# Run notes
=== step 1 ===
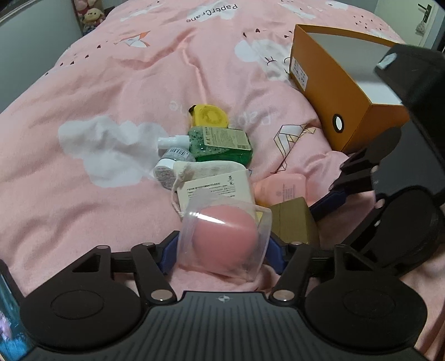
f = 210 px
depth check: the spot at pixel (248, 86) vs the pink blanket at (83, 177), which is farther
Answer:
The spot at pixel (248, 86).
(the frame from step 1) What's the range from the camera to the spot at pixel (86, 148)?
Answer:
17.1 cm.
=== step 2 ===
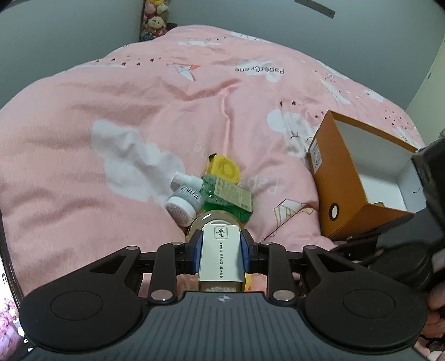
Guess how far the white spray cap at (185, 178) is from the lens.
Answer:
26.2 cm.
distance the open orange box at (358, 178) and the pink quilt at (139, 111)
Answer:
30.9 cm.
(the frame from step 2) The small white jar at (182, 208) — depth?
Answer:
23.0 cm.
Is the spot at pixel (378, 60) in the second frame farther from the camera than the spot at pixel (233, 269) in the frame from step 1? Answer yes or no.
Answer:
Yes.
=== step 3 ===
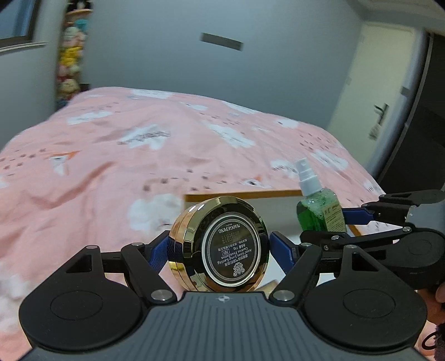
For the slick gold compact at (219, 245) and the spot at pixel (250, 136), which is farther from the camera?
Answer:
The spot at pixel (250, 136).
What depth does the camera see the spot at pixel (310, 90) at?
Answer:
214.7 cm.
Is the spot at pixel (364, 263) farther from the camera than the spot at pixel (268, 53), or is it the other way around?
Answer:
The spot at pixel (268, 53).
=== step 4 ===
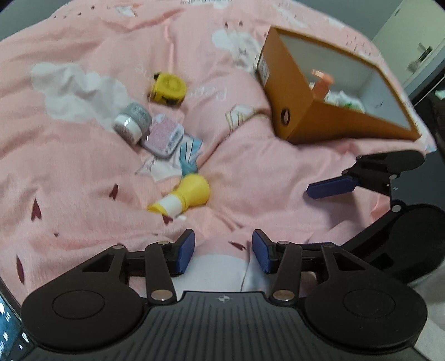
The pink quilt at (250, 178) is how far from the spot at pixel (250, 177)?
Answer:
0.1 cm.
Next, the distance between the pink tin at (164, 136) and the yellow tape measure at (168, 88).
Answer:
7.8 cm.
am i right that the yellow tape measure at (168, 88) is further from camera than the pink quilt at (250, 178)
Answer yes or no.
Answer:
Yes.
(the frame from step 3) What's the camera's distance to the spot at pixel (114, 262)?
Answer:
8.1 cm.
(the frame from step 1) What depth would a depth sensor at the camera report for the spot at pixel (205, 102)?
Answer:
31.0 cm.
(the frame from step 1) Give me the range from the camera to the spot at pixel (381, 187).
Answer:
11.2 cm.
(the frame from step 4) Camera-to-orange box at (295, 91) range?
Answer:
25.3 cm.
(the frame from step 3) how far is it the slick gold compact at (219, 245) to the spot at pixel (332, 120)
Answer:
283.4 cm.
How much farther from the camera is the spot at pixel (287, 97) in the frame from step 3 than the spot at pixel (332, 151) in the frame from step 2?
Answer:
186.0 cm.
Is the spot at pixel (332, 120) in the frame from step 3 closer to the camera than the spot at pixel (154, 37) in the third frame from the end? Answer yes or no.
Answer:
No.
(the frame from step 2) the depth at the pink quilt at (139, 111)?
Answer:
25.8 cm.
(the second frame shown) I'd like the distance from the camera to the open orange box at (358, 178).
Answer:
23.1 cm.
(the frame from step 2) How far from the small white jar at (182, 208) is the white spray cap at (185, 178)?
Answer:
4.7 cm.
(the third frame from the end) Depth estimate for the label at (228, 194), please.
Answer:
27.5 cm.
